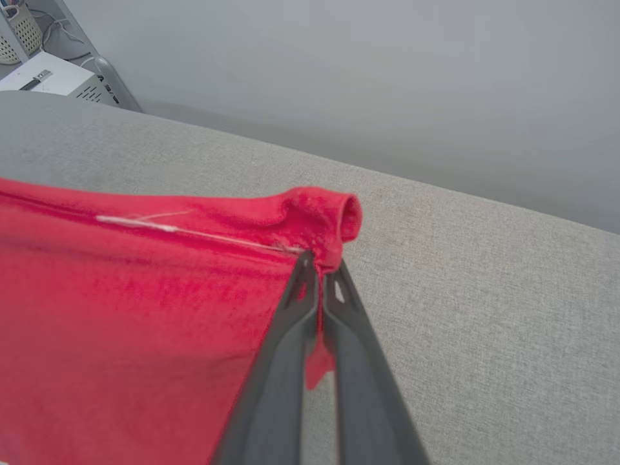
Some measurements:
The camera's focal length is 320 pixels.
Given pixel [177, 151] and pixel [130, 41], the farther one from the lens is pixel [130, 41].
Given pixel [92, 90] and pixel [82, 144], the farther one from the lens is pixel [92, 90].
Given pixel [557, 439] and pixel [472, 183], the farther one from the lens is pixel [472, 183].
Taking depth into account, pixel [557, 439] and pixel [82, 144] are 53.2 cm apart.
Pixel [54, 82] sits 77.6 cm from the camera.
